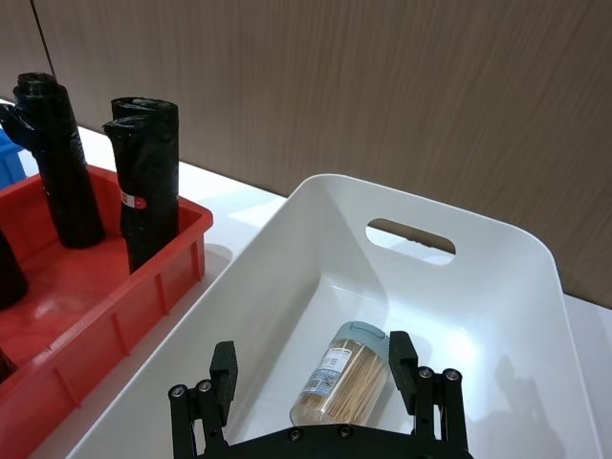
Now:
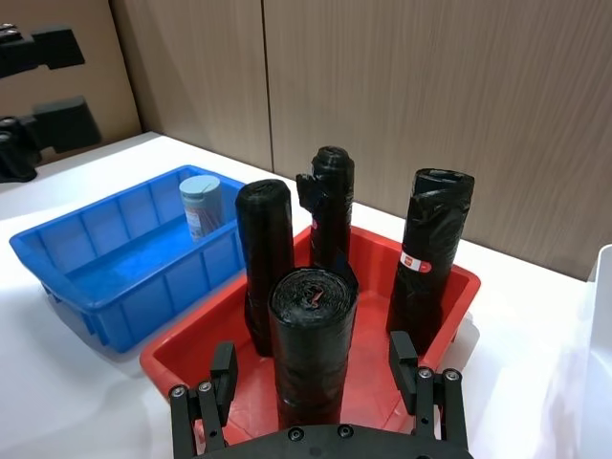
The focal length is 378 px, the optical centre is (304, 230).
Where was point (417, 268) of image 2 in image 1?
[133, 204]
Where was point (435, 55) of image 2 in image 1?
out of view
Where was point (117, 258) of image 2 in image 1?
out of view
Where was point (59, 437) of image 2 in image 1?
out of view
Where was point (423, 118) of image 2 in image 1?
[194, 57]
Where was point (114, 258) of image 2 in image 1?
out of view
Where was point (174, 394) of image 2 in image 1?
on the gripper
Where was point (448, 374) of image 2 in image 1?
on the gripper
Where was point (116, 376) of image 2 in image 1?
out of view
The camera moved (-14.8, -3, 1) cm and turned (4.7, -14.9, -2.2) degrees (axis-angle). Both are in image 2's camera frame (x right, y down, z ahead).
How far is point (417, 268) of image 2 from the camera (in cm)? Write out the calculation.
Same point in image 1: (133, 204)
Lens distortion: small
Without the rotation = (133, 204) rotated by (-4.7, 14.9, 2.2) degrees = (242, 232)
Shift in x = 242 - 417 = -175 px
Pixels from centre = 242 - 304 = -62 px
Depth = (focal length * move right - pixels from centre * move ahead) / shift = (378 * (-14.8) - (-62) * 1) / (-175) = (-5594.4 - (-62)) / (-175) = -5532.4 / (-175) = 31.6 cm
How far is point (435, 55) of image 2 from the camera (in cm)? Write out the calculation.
Same point in image 1: out of view, so can't triangulate
Estimated depth ≈ 42.0 cm
